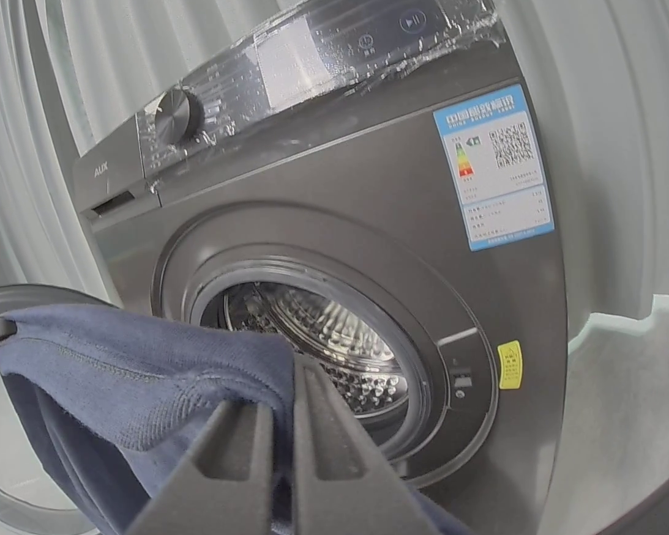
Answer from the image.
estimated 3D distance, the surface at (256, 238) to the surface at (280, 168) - 9 cm
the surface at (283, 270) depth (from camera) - 32 cm
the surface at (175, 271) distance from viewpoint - 39 cm
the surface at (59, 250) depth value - 124 cm
